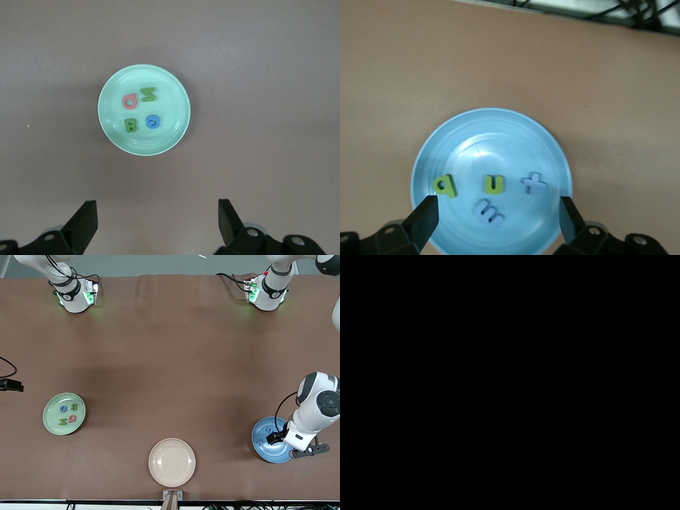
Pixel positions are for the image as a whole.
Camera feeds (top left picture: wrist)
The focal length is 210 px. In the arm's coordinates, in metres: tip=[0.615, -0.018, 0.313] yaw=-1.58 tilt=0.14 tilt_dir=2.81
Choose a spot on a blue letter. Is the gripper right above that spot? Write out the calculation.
Blue letter: at (153, 121)
Going straight down, the gripper lands at: (171, 120)
Error right in the image ≈ -0.040 m
Error up in the image ≈ -0.001 m
Image right, in the arm's axes = (cos(yaw), sin(yaw)) = (cos(-1.58), sin(-1.58)) = (-0.009, -1.000)
Image up, in the arm's axes = (-sin(yaw), cos(yaw)) = (1.000, -0.009)
Move = error right × image right + error up × image up = -0.040 × (-0.009, -1.000) + (-0.001) × (1.000, -0.009) = (-0.001, 0.040) m
New position = tip + move = (0.615, -0.018) + (-0.001, 0.040) = (0.614, 0.022) m
Length of the move = √((-0.001)² + 0.040²) = 0.040 m
Lined up (within 0.02 m)? 0.040 ≥ 0.02, so no
